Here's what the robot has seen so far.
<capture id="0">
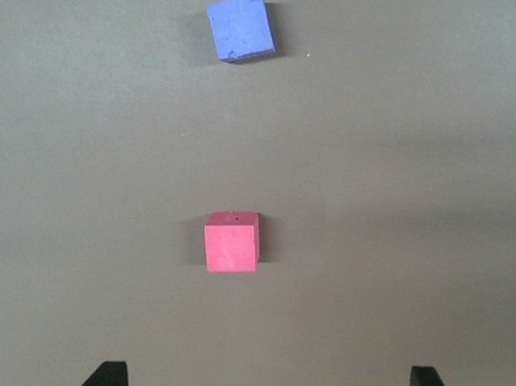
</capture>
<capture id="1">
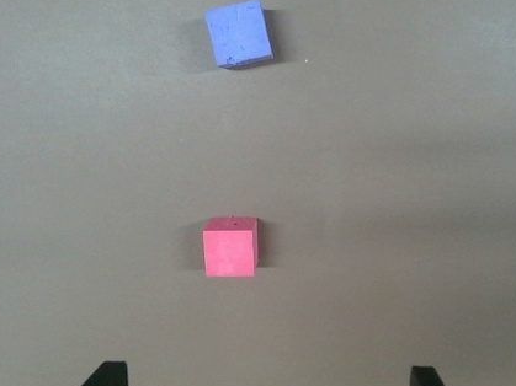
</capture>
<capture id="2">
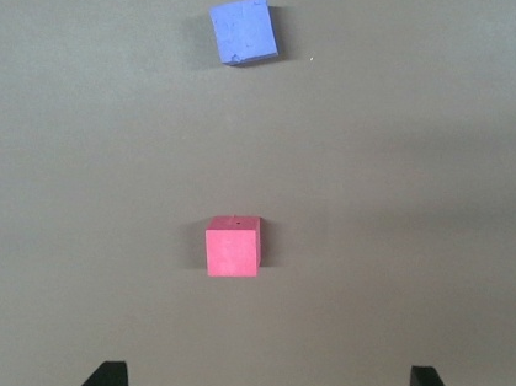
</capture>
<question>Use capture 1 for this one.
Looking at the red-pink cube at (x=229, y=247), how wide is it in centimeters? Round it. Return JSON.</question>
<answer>{"value_cm": 7}</answer>
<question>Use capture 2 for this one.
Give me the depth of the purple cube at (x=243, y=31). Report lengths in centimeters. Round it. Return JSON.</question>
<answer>{"value_cm": 51}</answer>
